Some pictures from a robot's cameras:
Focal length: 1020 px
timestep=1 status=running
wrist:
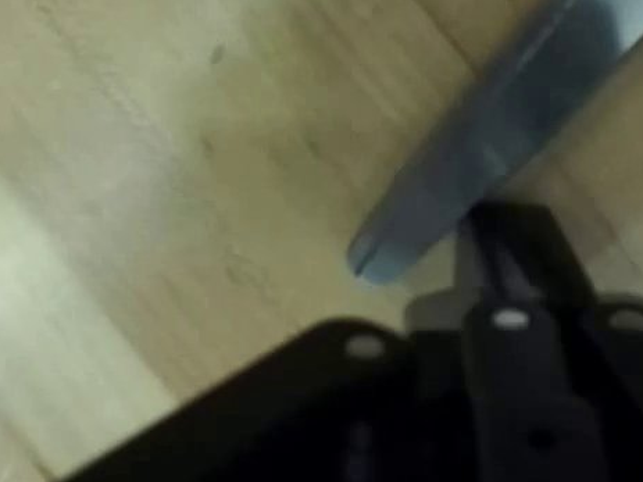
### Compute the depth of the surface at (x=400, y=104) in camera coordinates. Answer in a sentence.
Judging by eye, the surface at (x=400, y=104) is 16.1 centimetres from the camera.

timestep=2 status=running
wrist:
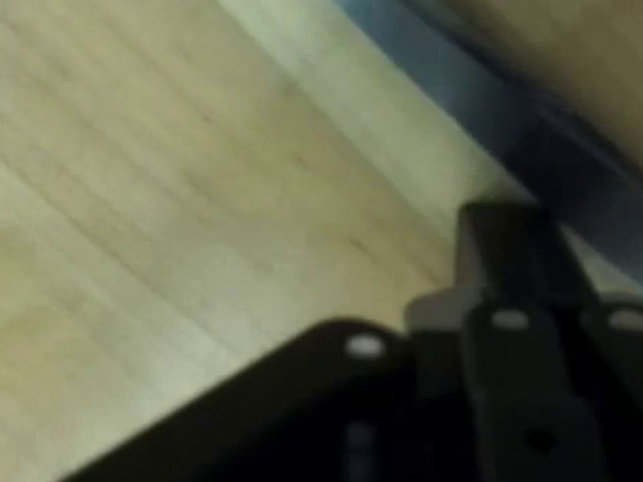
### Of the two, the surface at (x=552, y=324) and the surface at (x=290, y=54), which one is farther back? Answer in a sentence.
Comparing the surface at (x=290, y=54) and the surface at (x=552, y=324), the more distant object is the surface at (x=290, y=54).

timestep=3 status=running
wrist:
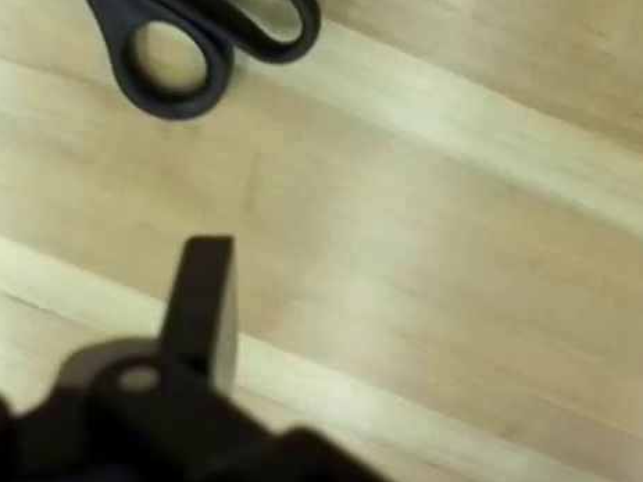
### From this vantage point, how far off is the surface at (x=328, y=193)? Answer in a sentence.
The camera sees the surface at (x=328, y=193) at a depth of 33.6 centimetres.

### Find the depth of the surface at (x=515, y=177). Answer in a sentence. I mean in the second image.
Judging by eye, the surface at (x=515, y=177) is 16.2 centimetres from the camera.

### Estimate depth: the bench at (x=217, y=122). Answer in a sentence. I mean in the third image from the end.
The distance from the camera to the bench at (x=217, y=122) comes out to 16.2 centimetres.

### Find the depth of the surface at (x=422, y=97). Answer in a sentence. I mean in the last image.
From where the picture was taken, the surface at (x=422, y=97) is about 30.9 centimetres away.

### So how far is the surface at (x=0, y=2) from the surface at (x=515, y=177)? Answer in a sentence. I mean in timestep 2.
The distance from the surface at (x=0, y=2) to the surface at (x=515, y=177) is 9.0 centimetres.

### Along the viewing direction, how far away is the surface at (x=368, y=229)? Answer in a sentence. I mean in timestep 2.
The distance from the camera to the surface at (x=368, y=229) comes out to 17.2 centimetres.

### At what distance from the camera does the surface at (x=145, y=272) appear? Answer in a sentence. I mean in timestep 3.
The distance between the lens and the surface at (x=145, y=272) is 37.0 centimetres.

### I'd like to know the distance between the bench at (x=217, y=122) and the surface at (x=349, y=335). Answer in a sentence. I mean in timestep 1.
The distance from the bench at (x=217, y=122) to the surface at (x=349, y=335) is 5.6 centimetres.

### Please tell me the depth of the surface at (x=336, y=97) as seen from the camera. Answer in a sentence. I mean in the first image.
The estimated depth of the surface at (x=336, y=97) from the camera is 16.1 centimetres.

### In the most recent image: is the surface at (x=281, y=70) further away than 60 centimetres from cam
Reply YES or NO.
NO

